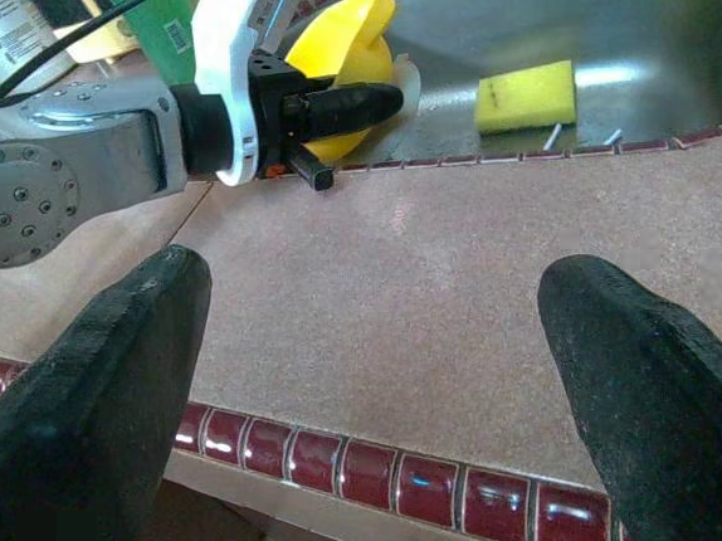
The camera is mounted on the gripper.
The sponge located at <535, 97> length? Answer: 3.6 inches or so.
